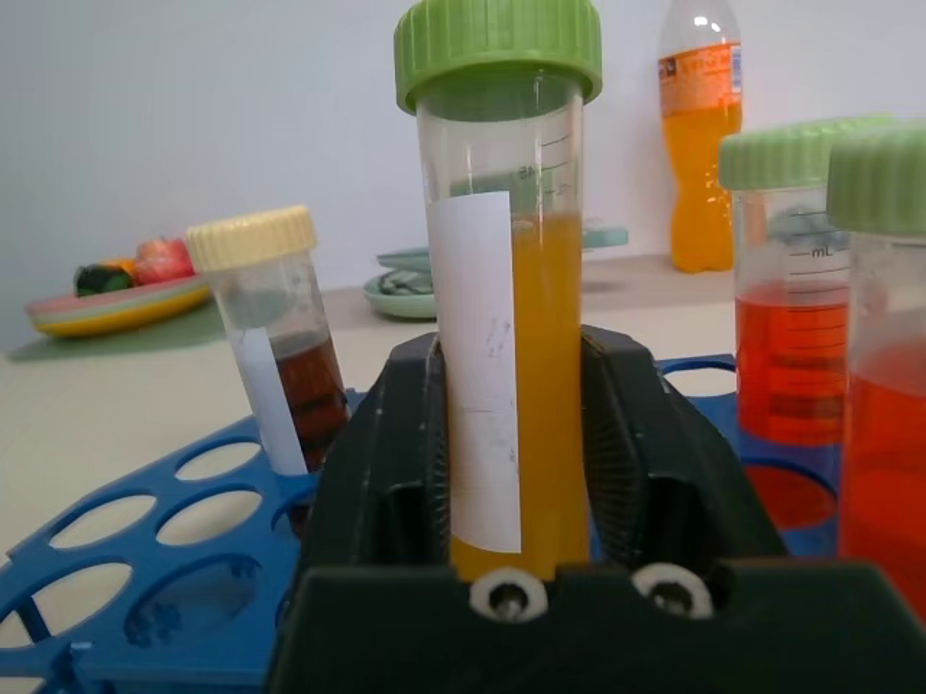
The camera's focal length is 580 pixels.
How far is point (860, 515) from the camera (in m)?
0.101
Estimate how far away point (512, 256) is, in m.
0.084
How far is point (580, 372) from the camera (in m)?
0.095
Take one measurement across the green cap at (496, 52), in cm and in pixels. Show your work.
True size ≈ 3.0 cm
Edge pixels: (396, 58), (601, 46)
Size in pixels = √((601 - 396)² + (58 - 46)²) = 205 px
